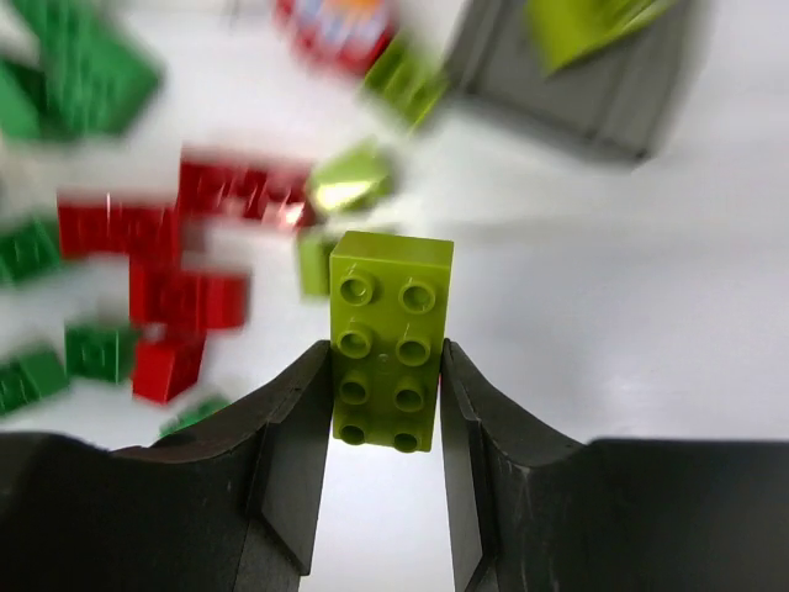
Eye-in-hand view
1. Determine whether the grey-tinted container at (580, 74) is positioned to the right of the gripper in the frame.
yes
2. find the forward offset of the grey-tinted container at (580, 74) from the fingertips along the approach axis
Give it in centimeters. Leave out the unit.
14.2
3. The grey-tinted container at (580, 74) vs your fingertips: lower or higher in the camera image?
higher
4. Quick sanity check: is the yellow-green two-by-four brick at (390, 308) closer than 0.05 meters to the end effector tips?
yes
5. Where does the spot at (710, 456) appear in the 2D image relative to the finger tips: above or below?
below
